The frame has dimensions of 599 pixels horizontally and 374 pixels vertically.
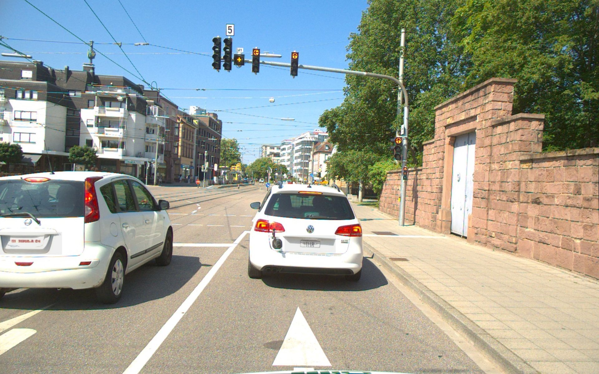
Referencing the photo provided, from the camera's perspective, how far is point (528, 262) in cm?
934

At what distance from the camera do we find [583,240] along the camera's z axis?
8.29m

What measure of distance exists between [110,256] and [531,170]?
815 centimetres

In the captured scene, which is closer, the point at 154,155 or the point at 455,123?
the point at 455,123

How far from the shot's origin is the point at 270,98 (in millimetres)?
45967

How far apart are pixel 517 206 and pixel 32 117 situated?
70.7 m

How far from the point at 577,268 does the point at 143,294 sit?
273 inches

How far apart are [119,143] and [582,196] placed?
71078 millimetres

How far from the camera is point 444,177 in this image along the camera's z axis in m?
15.8

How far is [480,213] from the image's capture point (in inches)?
494

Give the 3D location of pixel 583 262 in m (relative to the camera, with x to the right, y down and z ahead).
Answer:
(4.58, 1.23, 8.26)

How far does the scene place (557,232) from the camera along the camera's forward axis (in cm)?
913

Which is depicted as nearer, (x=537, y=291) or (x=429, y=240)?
(x=537, y=291)

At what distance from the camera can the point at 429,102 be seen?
23514mm

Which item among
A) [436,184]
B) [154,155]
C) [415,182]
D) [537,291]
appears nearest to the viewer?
[537,291]

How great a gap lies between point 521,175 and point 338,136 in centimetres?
2325

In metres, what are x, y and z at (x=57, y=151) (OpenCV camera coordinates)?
(-34.92, -4.34, 71.13)

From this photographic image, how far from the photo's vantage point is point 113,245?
5932 millimetres

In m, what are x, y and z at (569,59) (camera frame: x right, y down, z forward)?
(8.72, -3.91, 16.59)

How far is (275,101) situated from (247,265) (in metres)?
38.3

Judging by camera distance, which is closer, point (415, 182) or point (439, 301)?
point (439, 301)

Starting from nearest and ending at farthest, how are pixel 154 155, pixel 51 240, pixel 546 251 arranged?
pixel 51 240
pixel 546 251
pixel 154 155

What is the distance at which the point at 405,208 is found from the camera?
18.6 m
